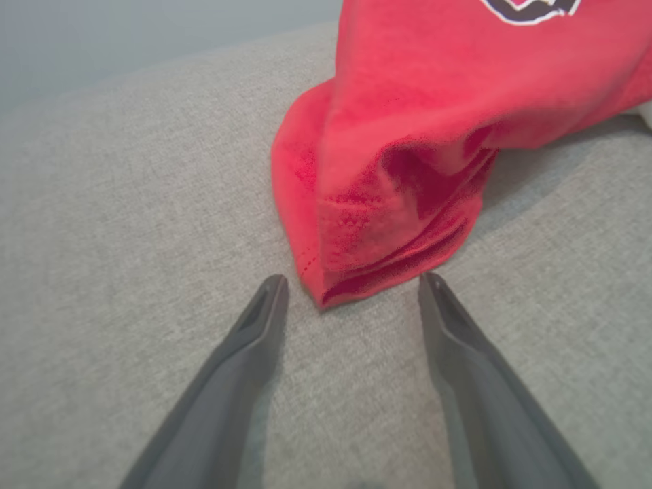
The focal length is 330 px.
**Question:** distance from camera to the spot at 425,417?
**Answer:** The camera is 8.2 cm from the spot at 425,417.

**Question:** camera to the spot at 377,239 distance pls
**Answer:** Looks like 8.9 cm.

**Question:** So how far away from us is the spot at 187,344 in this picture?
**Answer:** Its depth is about 9.8 cm.

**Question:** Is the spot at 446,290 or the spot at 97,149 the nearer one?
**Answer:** The spot at 446,290 is closer.

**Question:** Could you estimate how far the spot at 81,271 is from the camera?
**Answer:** It's 11.8 cm away.

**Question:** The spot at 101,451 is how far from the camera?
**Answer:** I'd estimate 8.3 cm.

